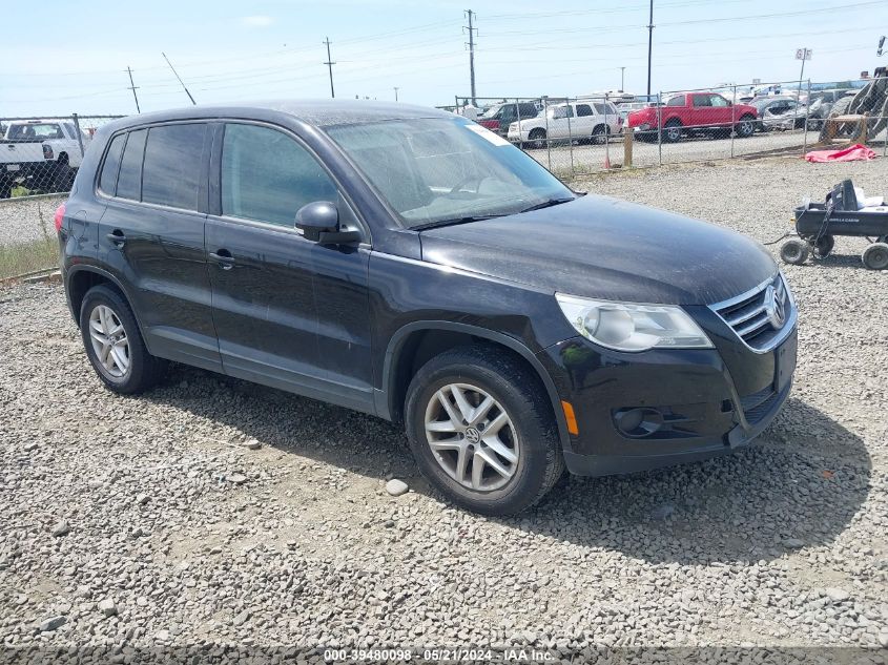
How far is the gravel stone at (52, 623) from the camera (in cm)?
298.5
